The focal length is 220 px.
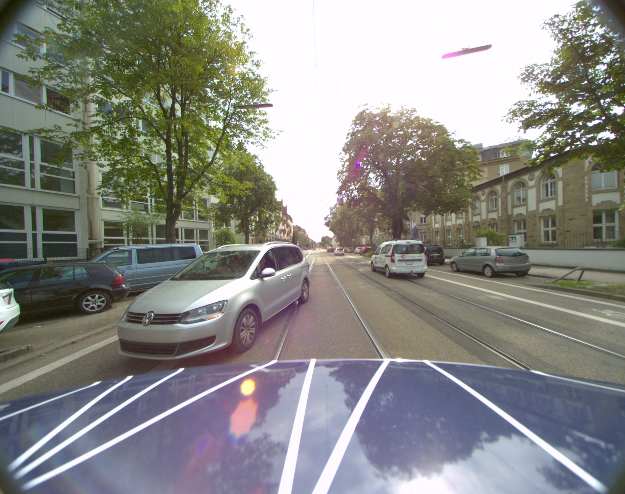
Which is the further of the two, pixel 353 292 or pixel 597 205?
pixel 597 205

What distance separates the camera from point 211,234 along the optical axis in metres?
27.2

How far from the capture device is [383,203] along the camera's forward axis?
82.2 ft

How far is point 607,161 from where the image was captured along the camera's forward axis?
6.25 m

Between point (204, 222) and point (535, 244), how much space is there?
109 feet

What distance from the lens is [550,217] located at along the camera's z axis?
17.9 metres

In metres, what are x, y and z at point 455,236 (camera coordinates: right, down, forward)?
(19.46, -1.70, 30.18)

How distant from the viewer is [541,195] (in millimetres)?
18583

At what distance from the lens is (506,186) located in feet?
71.1

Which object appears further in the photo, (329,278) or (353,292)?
(329,278)

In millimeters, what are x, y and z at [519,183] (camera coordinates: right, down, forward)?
(19229, -6188, 20538)

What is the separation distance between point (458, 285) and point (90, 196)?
24291 millimetres

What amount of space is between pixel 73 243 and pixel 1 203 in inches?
122

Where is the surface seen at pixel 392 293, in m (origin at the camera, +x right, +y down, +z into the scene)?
(2.74, 1.54, 7.65)

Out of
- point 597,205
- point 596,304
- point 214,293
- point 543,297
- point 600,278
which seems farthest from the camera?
point 597,205

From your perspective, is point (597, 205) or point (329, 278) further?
point (597, 205)

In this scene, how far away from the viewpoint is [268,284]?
3907 millimetres

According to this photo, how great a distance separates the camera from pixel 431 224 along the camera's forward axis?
1419 inches

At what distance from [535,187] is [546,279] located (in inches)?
577

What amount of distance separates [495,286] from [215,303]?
33.4ft

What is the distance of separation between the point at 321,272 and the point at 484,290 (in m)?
8.57

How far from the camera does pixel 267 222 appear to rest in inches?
1080

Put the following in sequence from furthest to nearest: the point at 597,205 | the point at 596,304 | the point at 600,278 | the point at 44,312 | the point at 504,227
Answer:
the point at 504,227 > the point at 597,205 > the point at 600,278 > the point at 596,304 > the point at 44,312
